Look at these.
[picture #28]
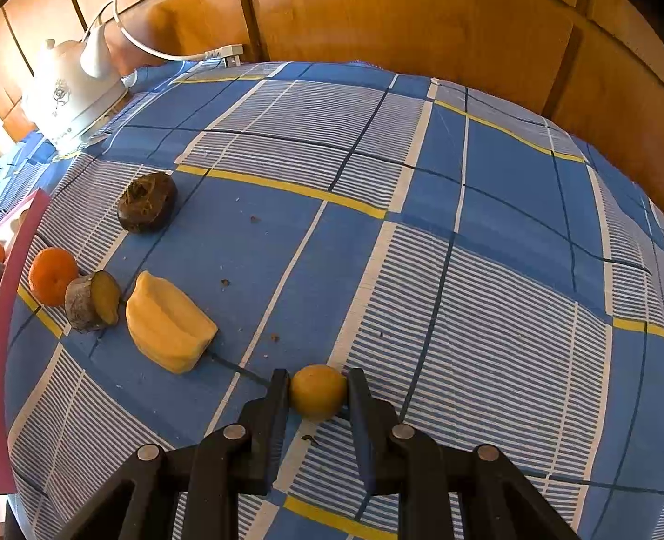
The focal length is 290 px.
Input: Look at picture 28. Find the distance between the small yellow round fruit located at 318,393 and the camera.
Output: About 10.3 cm.
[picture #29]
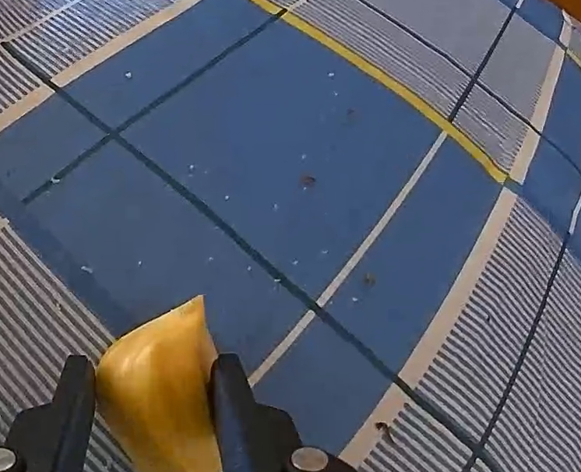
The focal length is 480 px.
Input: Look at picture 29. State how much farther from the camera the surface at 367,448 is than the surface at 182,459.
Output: About 3.2 cm.
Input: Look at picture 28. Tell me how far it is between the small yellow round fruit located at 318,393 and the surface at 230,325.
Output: About 5.8 cm.
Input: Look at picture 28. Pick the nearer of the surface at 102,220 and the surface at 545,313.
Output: The surface at 545,313.
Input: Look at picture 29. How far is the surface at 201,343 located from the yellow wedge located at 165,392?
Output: About 1.5 cm.
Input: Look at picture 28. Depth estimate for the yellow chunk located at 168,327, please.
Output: About 11.0 cm.
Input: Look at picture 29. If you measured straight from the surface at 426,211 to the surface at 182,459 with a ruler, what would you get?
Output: About 12.8 cm.
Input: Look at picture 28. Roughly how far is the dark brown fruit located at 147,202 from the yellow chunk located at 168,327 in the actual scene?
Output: About 9.3 cm.
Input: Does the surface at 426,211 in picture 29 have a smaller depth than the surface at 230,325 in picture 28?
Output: No.
